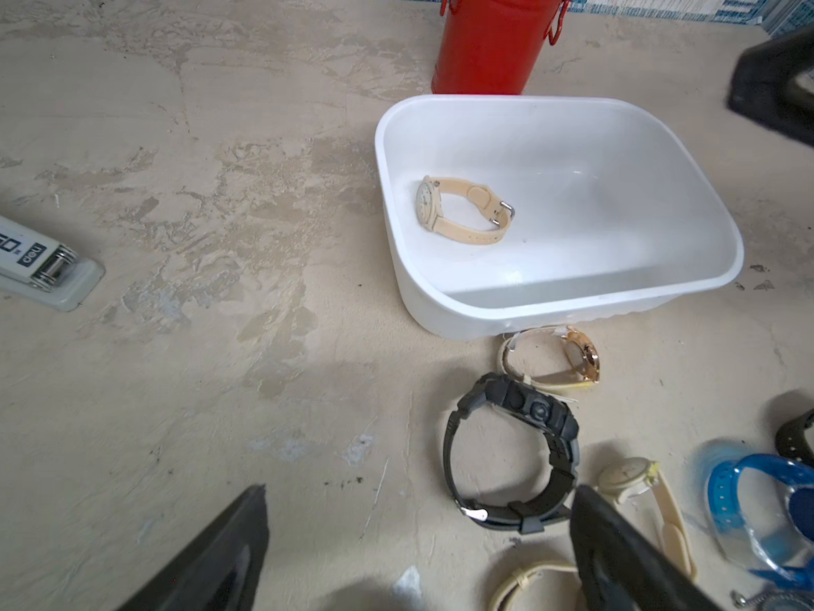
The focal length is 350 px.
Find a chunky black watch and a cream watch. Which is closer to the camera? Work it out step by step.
Chunky black watch: pixel (539, 409), depth ≈ 17.5 cm
Cream watch: pixel (494, 208), depth ≈ 28.0 cm
Compare the depths: 17.5 < 28.0
Closer: chunky black watch
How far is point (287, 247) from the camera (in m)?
0.246
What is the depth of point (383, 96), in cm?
33.4
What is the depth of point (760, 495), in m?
0.228
